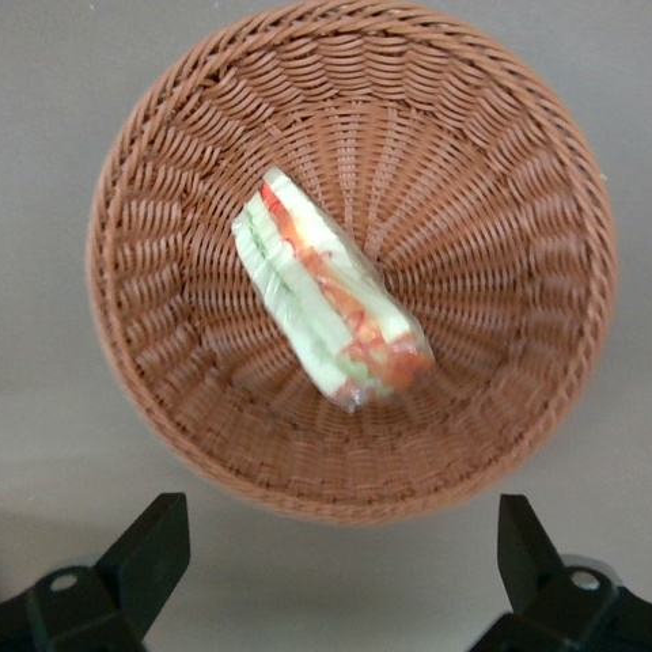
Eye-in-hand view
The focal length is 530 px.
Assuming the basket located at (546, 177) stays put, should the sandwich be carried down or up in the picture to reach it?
Up.
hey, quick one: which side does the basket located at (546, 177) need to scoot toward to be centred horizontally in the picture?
Left.
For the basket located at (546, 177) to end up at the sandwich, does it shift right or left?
Left.
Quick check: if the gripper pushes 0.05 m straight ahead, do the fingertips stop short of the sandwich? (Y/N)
Y.
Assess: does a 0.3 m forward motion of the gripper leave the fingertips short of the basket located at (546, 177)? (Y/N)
N.
